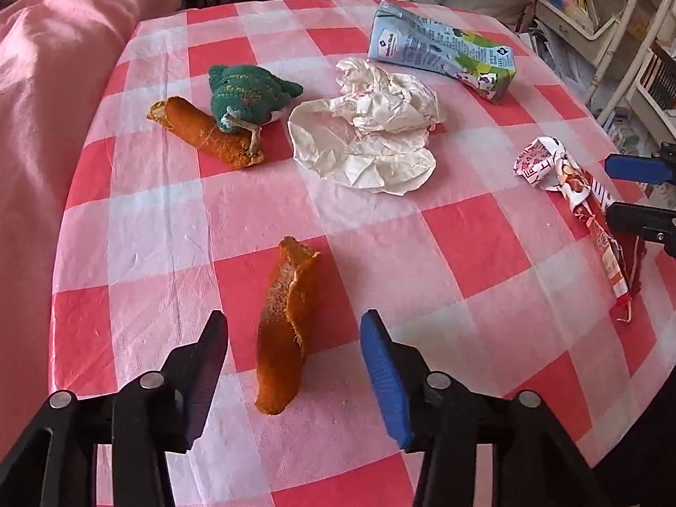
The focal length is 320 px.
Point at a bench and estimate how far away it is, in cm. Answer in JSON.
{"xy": [478, 232], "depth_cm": 16.5}
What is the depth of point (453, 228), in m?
0.17
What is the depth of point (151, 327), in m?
0.14
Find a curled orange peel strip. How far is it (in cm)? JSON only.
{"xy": [281, 326], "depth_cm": 12.0}
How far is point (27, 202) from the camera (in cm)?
15.7
